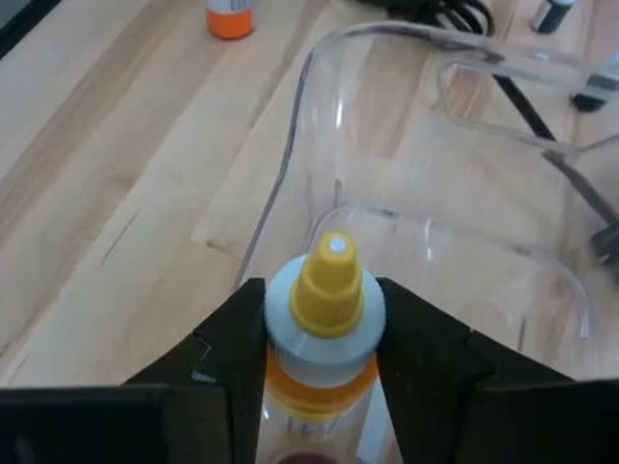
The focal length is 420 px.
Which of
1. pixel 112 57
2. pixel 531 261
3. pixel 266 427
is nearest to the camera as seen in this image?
pixel 266 427

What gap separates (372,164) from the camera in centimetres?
25.0

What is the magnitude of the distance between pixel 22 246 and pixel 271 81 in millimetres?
179

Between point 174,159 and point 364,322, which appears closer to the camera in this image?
point 364,322

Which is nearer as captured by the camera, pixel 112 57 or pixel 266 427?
pixel 266 427

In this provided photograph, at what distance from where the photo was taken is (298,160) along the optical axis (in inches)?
9.80

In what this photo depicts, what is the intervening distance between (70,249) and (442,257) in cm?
19.7

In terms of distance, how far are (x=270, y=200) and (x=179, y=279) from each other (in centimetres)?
6.5

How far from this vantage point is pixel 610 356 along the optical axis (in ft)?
0.68

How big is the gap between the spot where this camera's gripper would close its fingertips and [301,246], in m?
0.12

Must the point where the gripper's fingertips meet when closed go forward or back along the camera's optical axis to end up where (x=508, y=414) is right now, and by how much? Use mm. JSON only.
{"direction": "back", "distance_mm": 53}

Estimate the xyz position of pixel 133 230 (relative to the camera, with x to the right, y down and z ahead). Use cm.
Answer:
(-9.5, -0.1, 22.3)

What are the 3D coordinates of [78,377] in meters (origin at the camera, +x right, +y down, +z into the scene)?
(-0.107, 0.067, 0.187)

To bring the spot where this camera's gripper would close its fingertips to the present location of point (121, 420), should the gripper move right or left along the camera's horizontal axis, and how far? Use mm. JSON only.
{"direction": "left", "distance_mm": 21}

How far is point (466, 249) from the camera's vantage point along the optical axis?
229 mm

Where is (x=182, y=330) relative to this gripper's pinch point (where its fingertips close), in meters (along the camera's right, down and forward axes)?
(-0.067, 0.029, 0.091)

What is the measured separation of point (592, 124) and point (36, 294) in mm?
337

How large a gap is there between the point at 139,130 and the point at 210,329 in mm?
215

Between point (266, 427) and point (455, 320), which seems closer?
point (455, 320)

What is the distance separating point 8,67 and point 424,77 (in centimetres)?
28.2

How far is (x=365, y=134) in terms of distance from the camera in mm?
260

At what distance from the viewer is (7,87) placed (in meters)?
0.27

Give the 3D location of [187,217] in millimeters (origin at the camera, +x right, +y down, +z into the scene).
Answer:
(-67, -8, 228)

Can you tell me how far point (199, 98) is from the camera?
0.884 feet

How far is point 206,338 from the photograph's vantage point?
72mm

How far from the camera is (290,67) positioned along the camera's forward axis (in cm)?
28.6

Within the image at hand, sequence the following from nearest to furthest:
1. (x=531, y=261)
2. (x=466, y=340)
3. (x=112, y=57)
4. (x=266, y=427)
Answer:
(x=466, y=340)
(x=266, y=427)
(x=531, y=261)
(x=112, y=57)
